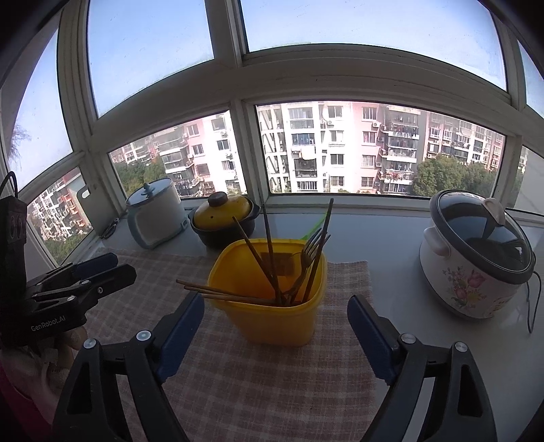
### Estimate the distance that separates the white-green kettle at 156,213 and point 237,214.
roughly 24.7 centimetres

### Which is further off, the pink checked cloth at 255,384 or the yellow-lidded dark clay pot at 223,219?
the yellow-lidded dark clay pot

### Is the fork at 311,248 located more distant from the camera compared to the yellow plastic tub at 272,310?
yep

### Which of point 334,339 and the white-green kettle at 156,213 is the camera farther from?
the white-green kettle at 156,213

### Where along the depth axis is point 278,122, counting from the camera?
roughly 50.1 centimetres

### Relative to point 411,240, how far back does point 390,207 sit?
roughly 10.1 centimetres

